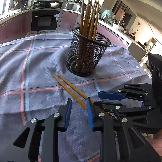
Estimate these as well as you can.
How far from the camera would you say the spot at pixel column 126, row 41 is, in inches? 24.3 in
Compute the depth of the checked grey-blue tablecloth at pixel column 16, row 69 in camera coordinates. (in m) 0.134 m
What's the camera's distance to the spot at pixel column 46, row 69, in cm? 16.6 cm
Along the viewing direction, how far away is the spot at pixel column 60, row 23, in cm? 171.0 cm
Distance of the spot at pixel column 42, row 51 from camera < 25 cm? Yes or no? yes
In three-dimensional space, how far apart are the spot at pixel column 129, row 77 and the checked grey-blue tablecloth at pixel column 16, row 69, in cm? 37.1 cm
